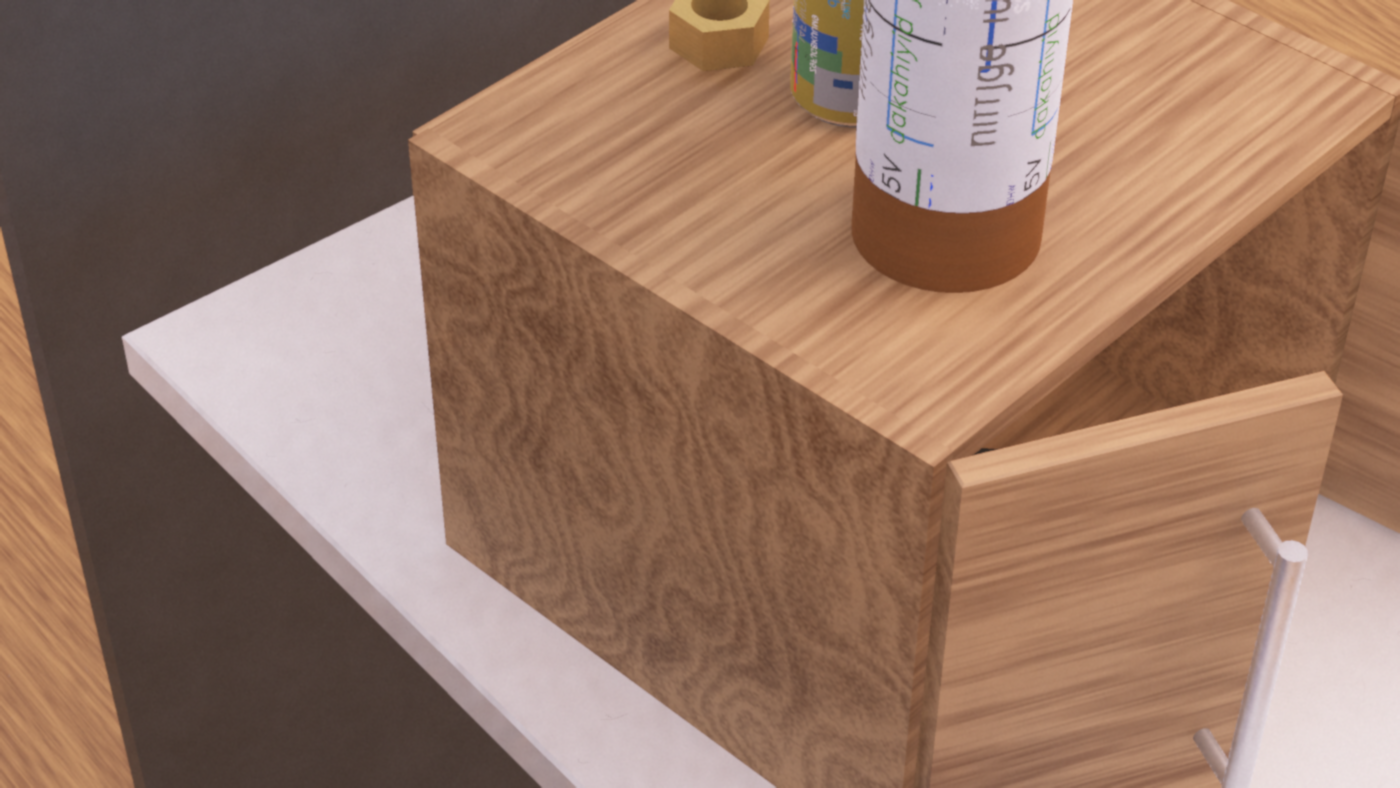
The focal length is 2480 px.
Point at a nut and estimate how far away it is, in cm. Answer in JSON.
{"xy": [719, 32], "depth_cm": 105.6}
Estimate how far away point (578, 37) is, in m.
1.09
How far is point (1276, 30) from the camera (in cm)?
109.2
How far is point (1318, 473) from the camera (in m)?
0.95
